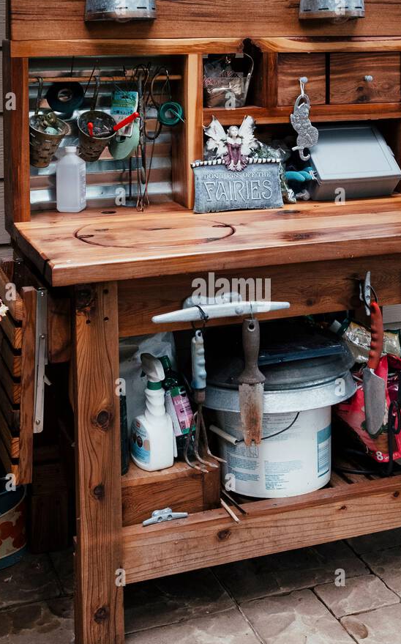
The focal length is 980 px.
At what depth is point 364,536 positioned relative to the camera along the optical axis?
306 centimetres

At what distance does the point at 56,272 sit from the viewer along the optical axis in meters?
2.11

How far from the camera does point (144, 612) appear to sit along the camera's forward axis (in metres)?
2.66

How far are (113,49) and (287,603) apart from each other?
62.3 inches

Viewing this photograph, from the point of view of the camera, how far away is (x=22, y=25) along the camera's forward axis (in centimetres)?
257

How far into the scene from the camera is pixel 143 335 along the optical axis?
2627mm

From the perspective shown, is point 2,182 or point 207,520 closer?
point 207,520

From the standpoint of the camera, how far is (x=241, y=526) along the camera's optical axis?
2.51m

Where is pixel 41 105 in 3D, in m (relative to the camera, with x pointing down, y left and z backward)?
(-0.60, 0.44, -2.73)

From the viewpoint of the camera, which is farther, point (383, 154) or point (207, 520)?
point (383, 154)

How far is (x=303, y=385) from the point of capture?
100 inches

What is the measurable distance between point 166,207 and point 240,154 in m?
0.26

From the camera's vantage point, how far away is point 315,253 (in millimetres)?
2345

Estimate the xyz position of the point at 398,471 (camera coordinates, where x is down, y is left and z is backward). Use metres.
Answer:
(0.45, -0.60, -2.94)

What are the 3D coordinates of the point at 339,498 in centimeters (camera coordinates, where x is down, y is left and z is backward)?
(48, -37, -263)

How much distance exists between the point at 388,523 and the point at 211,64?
1402 mm

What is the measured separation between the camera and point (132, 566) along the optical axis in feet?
7.97

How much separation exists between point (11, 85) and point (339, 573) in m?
1.63

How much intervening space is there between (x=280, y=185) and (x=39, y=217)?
2.28ft

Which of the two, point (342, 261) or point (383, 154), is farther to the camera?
point (383, 154)

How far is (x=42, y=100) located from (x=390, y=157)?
105 centimetres
